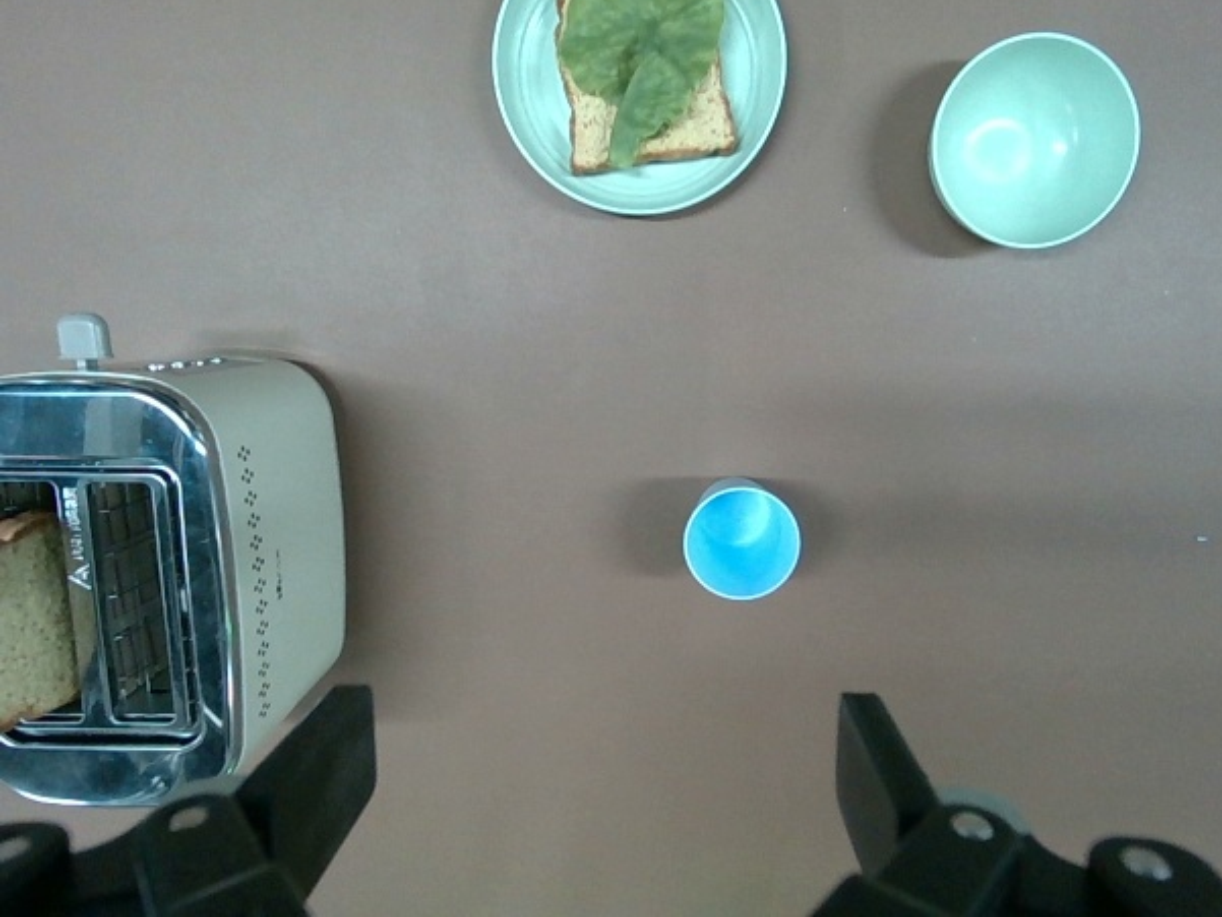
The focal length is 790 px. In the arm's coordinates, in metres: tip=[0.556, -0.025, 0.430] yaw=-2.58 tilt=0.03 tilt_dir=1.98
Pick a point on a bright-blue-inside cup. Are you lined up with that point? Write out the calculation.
Bright-blue-inside cup: at (743, 535)
Spot straight below the gripper: (647, 450)
Offset right in the picture ~ 0.071 m
Offset up in the picture ~ -0.064 m
Picture right, in the arm's axes = (cos(yaw), sin(yaw)) = (cos(-2.58), sin(-2.58)) = (-0.846, -0.533)
Picture up, in the arm's axes = (-sin(yaw), cos(yaw)) = (0.533, -0.846)
Move = offset right * picture right + offset up * picture up = 0.071 * (-0.846, -0.533) + (-0.064) * (0.533, -0.846) = (-0.094, 0.016) m
Goal = tip + move = (0.556, -0.025) + (-0.094, 0.016) = (0.462, -0.009) m
Length of the move = sqrt((-0.094)**2 + 0.016**2) = 0.095 m
Lined up (within 0.02 m)? 0.095 >= 0.02, so no
